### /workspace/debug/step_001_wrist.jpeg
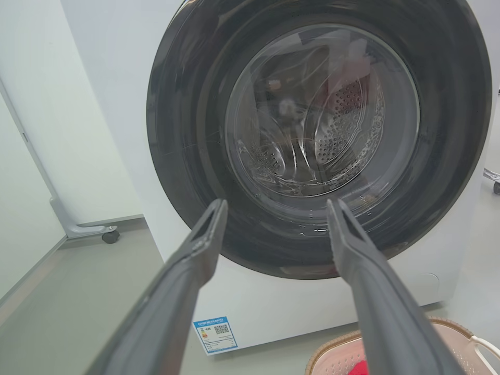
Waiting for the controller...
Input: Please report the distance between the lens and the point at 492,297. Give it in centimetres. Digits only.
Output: 57.2
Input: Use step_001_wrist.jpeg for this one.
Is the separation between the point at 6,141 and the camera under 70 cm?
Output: no
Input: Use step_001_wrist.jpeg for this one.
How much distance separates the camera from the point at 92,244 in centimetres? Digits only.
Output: 115.1
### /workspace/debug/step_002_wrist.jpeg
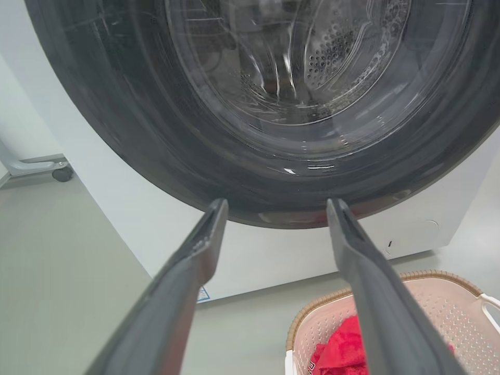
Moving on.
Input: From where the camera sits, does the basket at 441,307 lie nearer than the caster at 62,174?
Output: yes
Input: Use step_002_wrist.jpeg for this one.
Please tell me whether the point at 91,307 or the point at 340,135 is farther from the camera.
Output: point at 91,307
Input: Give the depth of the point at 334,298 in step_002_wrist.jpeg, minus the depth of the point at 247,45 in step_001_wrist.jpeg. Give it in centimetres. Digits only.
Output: 9.9
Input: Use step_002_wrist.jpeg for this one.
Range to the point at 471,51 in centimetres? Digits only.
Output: 25.9
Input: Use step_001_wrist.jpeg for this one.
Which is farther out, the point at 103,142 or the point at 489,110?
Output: point at 103,142
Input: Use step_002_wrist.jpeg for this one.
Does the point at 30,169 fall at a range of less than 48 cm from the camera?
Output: no
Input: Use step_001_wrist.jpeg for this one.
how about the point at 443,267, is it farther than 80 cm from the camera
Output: no
